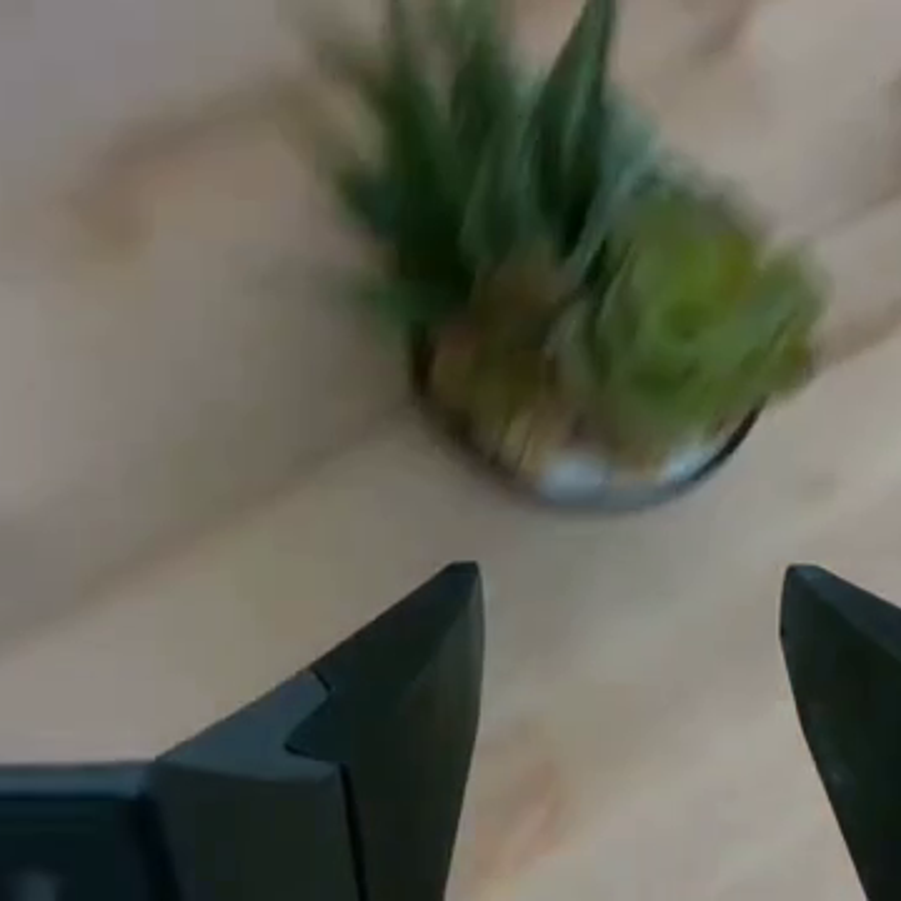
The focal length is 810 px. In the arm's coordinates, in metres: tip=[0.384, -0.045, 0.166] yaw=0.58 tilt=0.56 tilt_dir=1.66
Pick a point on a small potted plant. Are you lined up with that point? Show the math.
Small potted plant: at (569, 301)
Going straight down, the gripper lands at: (454, 584)
Gap right in the image ~ 0.012 m
Gap up in the image ~ 0.066 m
Image right, in the arm's axes = (cos(yaw), sin(yaw)) = (cos(0.58), sin(0.58)) = (0.836, 0.548)
Image up, in the arm's axes = (-sin(yaw), cos(yaw)) = (-0.548, 0.836)
Move = gap right * image right + gap up * image up = 0.012 * (0.836, 0.548) + 0.066 * (-0.548, 0.836) = (-0.026, 0.062) m
Target = tip + move = (0.384, -0.045) + (-0.026, 0.062) = (0.358, 0.017) m
Length of the move = sqrt((-0.026)**2 + 0.062**2) = 0.067 m
Lined up (within 0.02 m)? 0.067 >= 0.02, so no
